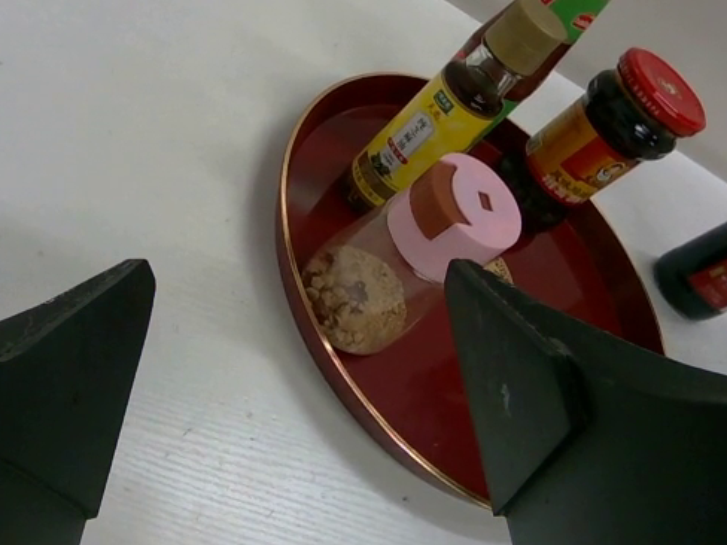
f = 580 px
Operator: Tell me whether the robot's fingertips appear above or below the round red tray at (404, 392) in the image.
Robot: above
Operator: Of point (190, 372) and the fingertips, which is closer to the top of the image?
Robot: the fingertips
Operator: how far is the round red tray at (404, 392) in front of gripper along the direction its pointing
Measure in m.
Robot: approx. 0.036 m
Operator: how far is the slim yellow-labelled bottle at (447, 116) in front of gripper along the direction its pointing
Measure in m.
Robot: approx. 0.138 m
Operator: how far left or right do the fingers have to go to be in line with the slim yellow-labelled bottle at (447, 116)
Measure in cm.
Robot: right 7.1 cm
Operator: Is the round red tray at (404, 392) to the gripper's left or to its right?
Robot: right
